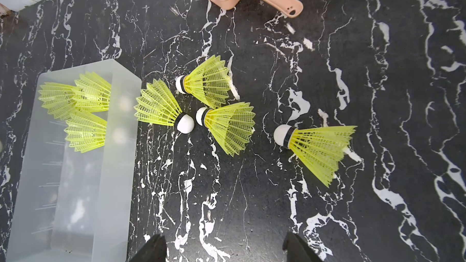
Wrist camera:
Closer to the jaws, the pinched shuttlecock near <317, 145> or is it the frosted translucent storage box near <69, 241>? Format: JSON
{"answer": "pinched shuttlecock"}

